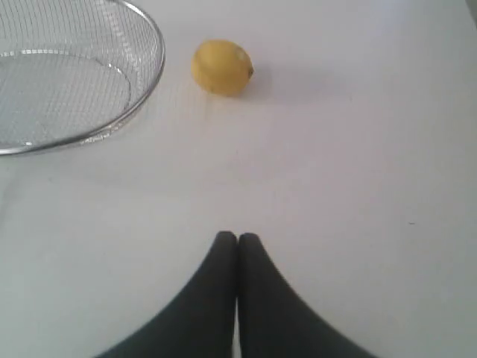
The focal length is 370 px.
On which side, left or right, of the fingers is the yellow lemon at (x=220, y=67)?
Left
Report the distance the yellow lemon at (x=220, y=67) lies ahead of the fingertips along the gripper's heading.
288 mm
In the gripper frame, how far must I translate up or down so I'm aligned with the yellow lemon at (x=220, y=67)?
Up: 32 mm
